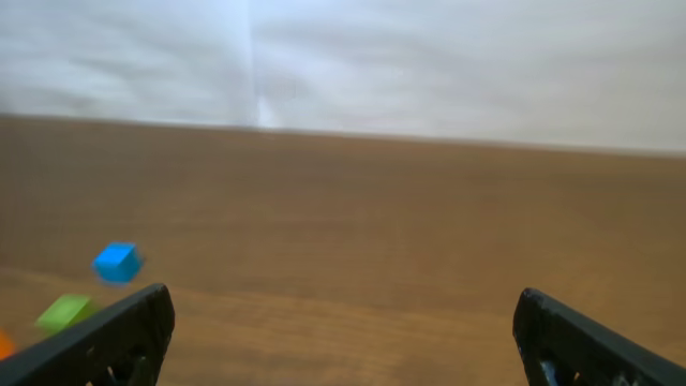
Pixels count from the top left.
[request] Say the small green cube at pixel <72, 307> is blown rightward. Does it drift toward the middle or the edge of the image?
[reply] the middle
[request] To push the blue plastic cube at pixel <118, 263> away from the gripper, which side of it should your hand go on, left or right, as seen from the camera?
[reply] right
